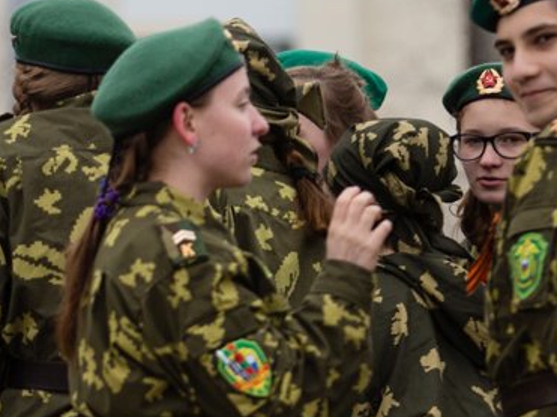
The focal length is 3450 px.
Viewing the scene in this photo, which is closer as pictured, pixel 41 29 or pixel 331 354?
pixel 331 354

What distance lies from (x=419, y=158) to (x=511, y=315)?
8.16 ft

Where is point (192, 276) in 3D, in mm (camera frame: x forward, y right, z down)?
(7772, -193, 154)

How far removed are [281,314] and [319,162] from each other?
3.23 meters

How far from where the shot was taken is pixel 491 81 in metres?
11.5

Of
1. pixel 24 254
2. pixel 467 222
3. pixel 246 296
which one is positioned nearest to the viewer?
pixel 246 296

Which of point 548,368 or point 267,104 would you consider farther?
point 267,104

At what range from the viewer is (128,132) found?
8202 millimetres

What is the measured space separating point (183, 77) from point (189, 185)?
11.7 inches

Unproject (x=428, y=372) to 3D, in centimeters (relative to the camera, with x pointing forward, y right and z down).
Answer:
(1023, 45, 49)

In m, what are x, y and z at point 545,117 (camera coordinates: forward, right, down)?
(8.36, 0.65, -0.22)

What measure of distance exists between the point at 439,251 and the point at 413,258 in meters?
0.23

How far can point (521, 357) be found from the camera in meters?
8.07

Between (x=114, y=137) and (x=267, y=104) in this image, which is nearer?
(x=114, y=137)

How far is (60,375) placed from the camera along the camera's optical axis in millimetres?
9635

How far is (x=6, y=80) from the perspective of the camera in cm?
4344

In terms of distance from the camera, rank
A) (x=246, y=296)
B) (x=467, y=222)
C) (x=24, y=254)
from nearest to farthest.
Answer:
1. (x=246, y=296)
2. (x=24, y=254)
3. (x=467, y=222)

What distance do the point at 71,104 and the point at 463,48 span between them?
1110 inches

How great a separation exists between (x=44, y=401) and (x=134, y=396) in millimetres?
1801

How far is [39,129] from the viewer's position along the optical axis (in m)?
9.83

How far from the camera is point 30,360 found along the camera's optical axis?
9.73 metres

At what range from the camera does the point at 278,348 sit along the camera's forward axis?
7.80 meters

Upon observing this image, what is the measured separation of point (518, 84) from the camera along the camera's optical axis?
8376mm
